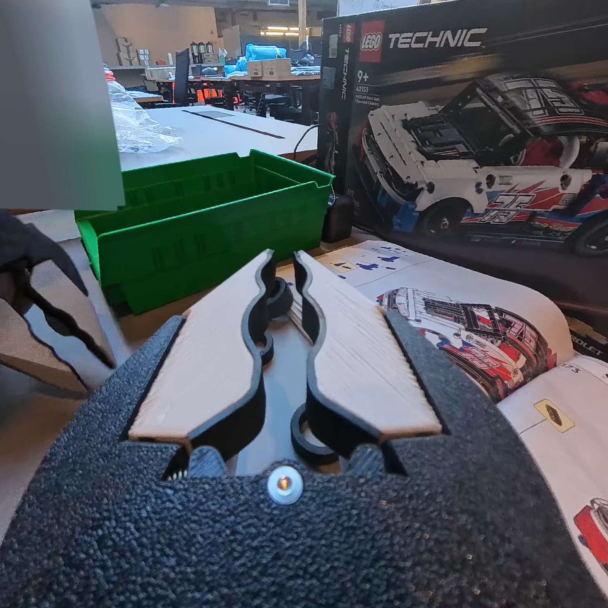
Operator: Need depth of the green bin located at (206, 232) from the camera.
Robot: 32.2 centimeters
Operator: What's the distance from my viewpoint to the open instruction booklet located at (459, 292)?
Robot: 30.9 centimeters
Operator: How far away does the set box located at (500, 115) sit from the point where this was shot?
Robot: 28.7 centimeters
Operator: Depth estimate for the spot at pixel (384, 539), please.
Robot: 4.9 centimeters
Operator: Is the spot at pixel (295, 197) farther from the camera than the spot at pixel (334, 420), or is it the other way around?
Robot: the spot at pixel (295, 197)
